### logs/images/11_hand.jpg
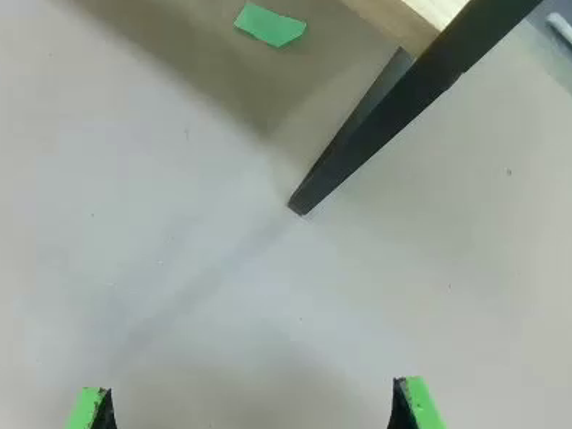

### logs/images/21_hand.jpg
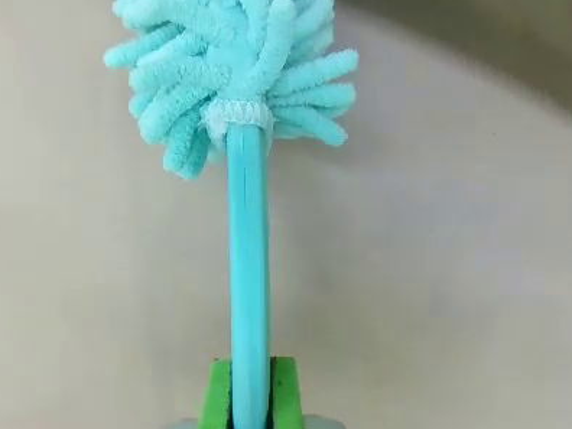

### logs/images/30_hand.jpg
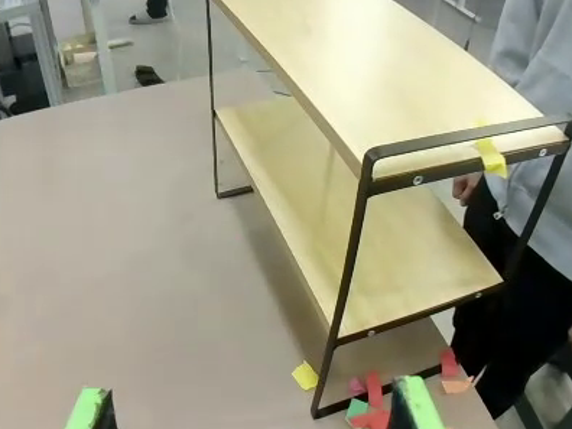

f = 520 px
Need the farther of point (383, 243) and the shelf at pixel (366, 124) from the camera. point (383, 243)
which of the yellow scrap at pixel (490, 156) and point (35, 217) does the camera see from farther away point (35, 217)
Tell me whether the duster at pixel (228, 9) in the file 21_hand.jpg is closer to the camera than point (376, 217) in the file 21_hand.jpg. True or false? true
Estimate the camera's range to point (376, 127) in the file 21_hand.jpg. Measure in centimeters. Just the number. 27.3
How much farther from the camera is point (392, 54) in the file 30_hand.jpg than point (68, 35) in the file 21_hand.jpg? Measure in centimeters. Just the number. 19.3
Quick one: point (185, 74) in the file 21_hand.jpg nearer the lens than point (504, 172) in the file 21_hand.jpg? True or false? true
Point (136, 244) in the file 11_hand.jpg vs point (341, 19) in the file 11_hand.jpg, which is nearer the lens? point (136, 244) in the file 11_hand.jpg
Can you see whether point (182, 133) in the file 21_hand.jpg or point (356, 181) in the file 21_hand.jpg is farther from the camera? point (356, 181) in the file 21_hand.jpg
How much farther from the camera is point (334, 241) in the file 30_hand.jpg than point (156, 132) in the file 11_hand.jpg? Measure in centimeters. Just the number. 27.9
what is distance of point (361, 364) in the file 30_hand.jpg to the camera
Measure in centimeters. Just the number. 61.7
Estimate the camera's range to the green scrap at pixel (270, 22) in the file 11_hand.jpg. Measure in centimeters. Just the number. 28.7
